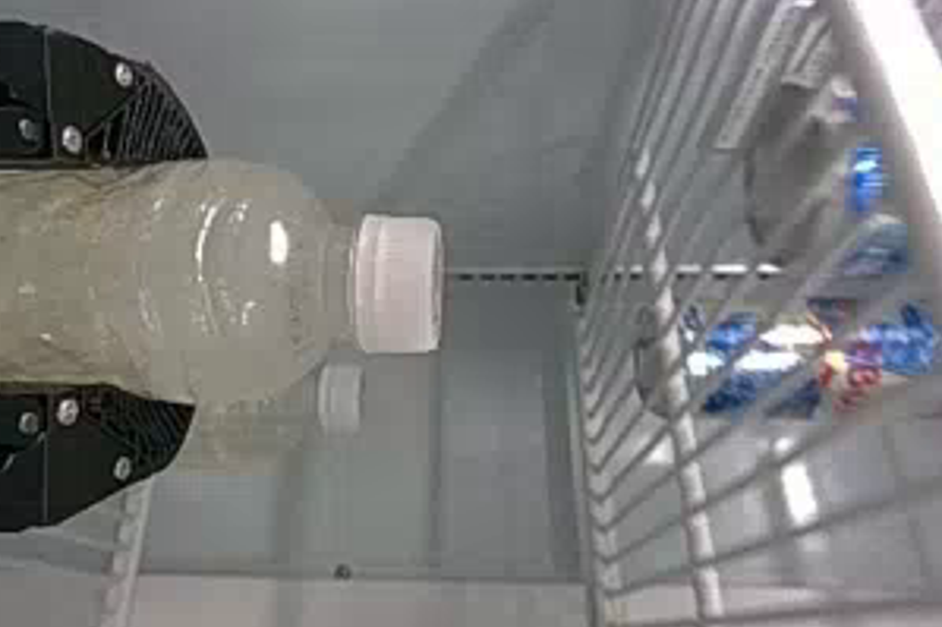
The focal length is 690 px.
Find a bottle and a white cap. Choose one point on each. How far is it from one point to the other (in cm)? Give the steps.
Bottle: at (168, 281), depth ≈ 13.6 cm
White cap: at (398, 244), depth ≈ 14.5 cm
Offset in the image plane ≈ 4.6 cm
Depth offset = 14.5 - 13.6 = 0.9 cm
Straight-line distance = sqrt(offset in the image plane^2 + depth offset^2) = sqrt(4.6^2 + 0.9^2) = 4.7 cm
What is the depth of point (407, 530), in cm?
42.7
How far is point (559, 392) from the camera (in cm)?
46.5
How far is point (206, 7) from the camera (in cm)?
27.5
